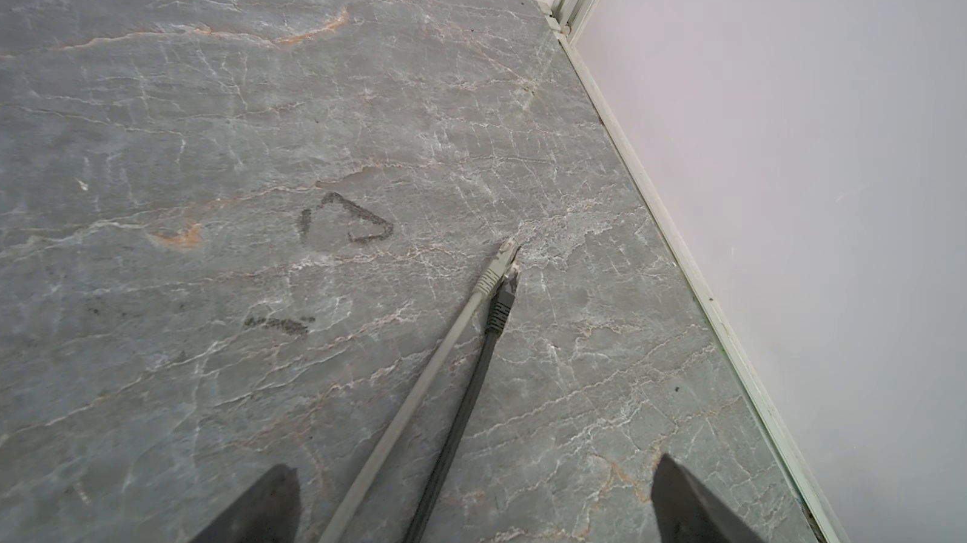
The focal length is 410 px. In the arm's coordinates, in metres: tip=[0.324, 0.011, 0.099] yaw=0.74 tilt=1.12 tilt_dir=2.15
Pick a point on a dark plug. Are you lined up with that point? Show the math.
Dark plug: pixel (501, 309)
Spot straight below the gripper: (403, 524)
Gap right in the picture ~ 0.041 m
Gap up in the picture ~ 0.090 m
Picture right, in the arm's axes = (cos(yaw), sin(yaw)) = (cos(0.74), sin(0.74)) = (0.738, 0.674)
Picture up, in the arm's axes = (-sin(yaw), cos(yaw)) = (-0.674, 0.738)
Move = gap right * picture right + gap up * picture up = 0.041 * (0.738, 0.674) + 0.090 * (-0.674, 0.738) = (-0.030, 0.094) m
Target = tip + move = (0.324, 0.011) + (-0.030, 0.094) = (0.294, 0.105) m
Distance to move = sqrt((-0.030)**2 + 0.094**2) = 0.099 m
Lined up (within 0.02 m)? 0.099 >= 0.02, so no
